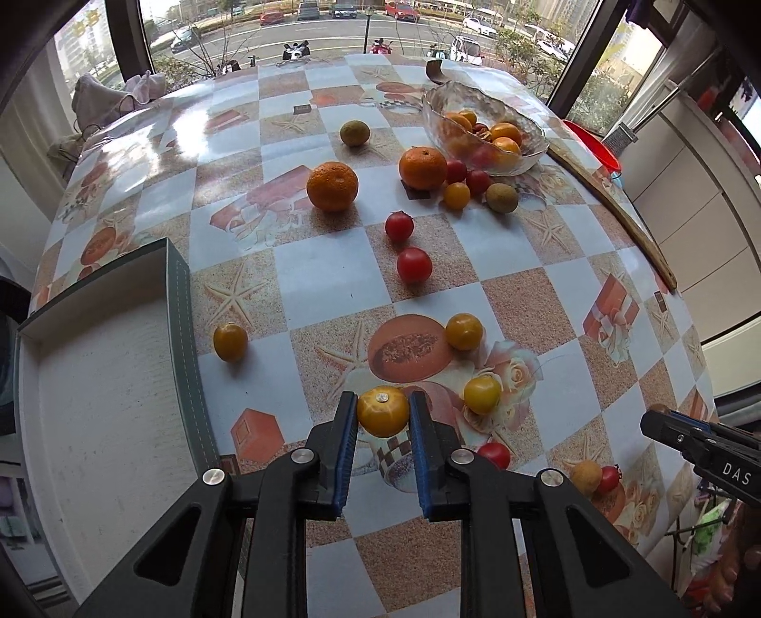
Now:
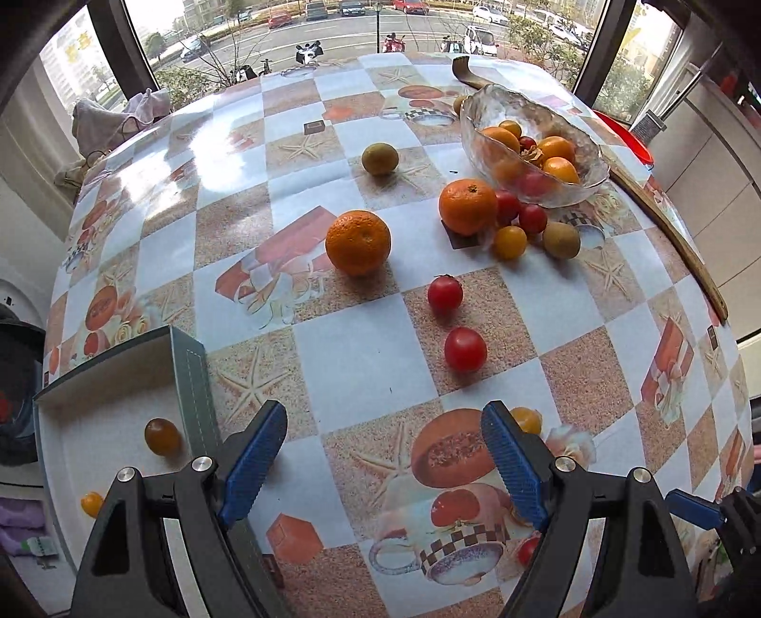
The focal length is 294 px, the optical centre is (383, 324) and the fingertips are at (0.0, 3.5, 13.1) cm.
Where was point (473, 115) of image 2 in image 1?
[436, 104]
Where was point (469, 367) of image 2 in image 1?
[417, 277]
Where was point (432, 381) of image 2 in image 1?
[386, 291]
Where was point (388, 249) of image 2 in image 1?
[355, 193]
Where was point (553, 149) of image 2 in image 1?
[502, 132]
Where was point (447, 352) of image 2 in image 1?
[399, 266]
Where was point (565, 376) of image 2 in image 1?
[506, 300]
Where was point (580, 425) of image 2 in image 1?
[523, 343]
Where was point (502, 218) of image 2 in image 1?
[450, 179]
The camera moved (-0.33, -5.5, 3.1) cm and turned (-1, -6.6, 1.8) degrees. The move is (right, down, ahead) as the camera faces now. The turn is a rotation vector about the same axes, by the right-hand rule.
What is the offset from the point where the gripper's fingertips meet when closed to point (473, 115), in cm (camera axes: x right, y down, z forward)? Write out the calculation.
Match in image 1: (436, 104)
Lens distortion: too large to triangulate
Estimated depth ≈ 19.3 cm
Right of the camera ≈ 7.6 cm
Down from the camera ≈ -17.7 cm
From the fingertips = (right, down, depth) - fingertips = (7.6, -17.7, 19.3) - (0.0, 3.5, 13.1) = (7.6, -21.2, 6.2) cm
If I closed now, would that point be between the fingertips? no
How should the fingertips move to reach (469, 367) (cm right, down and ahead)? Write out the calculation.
Match in image 1: (417, 277)
Lens distortion: small
Without the rotation = (417, 277) rotated by (1, 6.6, -1.8) degrees = (450, 269)
Parallax in y = 269 - 367 = -98 px
Pixels from centre = 269 - 324 = -55 px
Depth = (focal length * move down - pixels from centre * move ahead) / parallax = (294 * (-5.5) - (-55) * 3.1) / (-98) = (-1617 - (-170.5)) / (-98) = -1446.5 / (-98) = 14.8 cm
Right of the camera ≈ 4.5 cm
Down from the camera ≈ 2.2 cm
From the fingertips = (right, down, depth) - fingertips = (4.5, 2.2, 14.8) - (0.0, 3.5, 13.1) = (4.5, -1.3, 1.7) cm
If I closed now, would that point be between the fingertips? no
